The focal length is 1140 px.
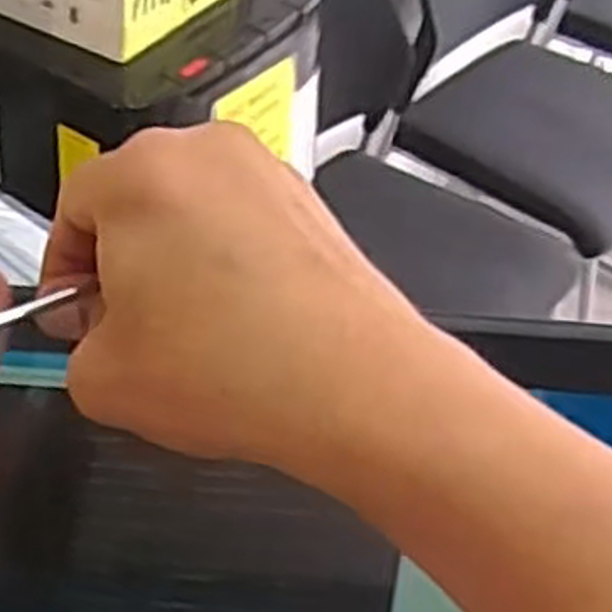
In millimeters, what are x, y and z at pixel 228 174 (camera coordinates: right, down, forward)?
(-20, -34, 297)

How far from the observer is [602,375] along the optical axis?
0.381 meters

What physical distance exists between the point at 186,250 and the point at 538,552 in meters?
0.110

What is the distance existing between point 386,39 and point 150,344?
1.622 m

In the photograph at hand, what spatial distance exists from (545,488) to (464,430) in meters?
0.021

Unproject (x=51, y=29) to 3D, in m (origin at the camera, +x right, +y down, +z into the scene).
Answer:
(-0.232, -0.253, 1.019)

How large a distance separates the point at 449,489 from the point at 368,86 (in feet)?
5.430

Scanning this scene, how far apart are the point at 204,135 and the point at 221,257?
0.040 m

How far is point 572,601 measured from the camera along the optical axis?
0.259m

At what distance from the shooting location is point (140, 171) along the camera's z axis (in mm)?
297

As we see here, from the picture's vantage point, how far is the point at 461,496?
0.868ft

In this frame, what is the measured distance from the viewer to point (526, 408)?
27.7 cm

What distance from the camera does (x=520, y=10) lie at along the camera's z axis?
2243mm

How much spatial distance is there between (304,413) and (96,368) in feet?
0.210

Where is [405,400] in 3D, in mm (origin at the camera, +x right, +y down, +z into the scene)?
(22, 22, 268)

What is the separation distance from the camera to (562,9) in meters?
2.293

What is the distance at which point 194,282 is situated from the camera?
0.936 feet

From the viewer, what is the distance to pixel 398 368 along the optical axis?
271 mm
